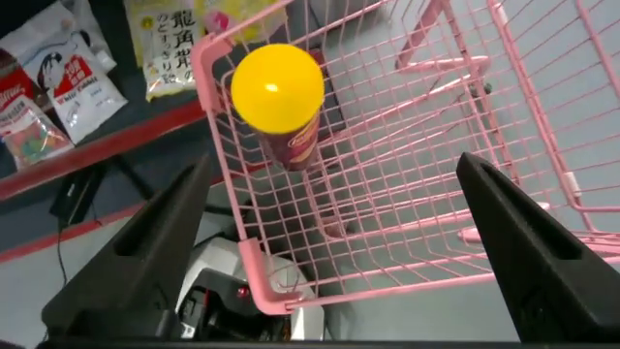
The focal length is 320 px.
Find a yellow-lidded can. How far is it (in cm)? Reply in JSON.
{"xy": [278, 87], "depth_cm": 23.3}
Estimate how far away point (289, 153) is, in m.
0.314
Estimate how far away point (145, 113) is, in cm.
59.7
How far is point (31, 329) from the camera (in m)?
1.163
